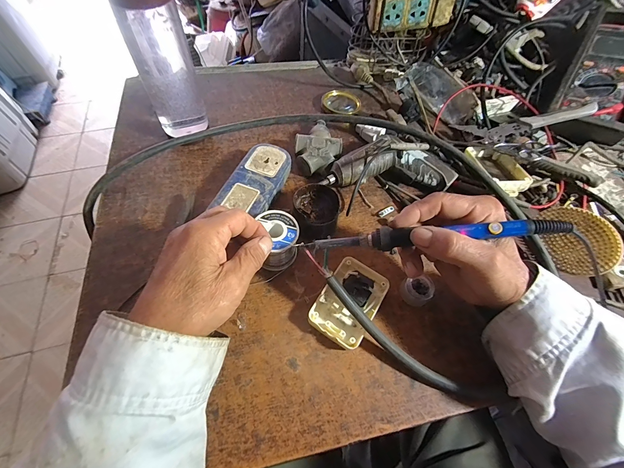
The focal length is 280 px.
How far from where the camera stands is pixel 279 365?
28.1 centimetres

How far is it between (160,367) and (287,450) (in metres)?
0.146

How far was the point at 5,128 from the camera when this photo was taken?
126.5 cm

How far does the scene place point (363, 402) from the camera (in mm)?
271

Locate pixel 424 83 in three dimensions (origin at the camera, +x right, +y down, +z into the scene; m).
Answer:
(0.205, -0.274, 0.514)

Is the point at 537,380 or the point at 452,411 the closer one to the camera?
the point at 537,380

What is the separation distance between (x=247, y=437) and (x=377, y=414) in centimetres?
12.0

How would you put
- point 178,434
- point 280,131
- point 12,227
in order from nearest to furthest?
point 178,434
point 280,131
point 12,227

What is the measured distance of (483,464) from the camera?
464 mm

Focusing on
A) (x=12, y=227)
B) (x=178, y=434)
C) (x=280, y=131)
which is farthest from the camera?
(x=12, y=227)

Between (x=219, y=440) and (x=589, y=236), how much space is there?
1.548 feet

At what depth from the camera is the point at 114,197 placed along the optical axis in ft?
1.197

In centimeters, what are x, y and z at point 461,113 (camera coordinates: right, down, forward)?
(26.4, -21.2, 49.8)

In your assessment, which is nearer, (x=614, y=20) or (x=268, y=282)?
(x=268, y=282)

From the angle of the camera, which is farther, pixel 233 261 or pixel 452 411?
pixel 452 411

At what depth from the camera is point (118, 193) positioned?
0.367 meters

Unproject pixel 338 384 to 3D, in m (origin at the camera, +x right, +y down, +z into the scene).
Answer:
(0.026, 0.148, 0.277)

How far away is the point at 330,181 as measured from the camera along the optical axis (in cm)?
38.0

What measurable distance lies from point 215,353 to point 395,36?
59.7 centimetres

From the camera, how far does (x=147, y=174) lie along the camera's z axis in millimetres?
388

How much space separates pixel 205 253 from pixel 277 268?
0.420ft

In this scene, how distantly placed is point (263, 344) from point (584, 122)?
0.568 metres

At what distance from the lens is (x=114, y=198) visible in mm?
364
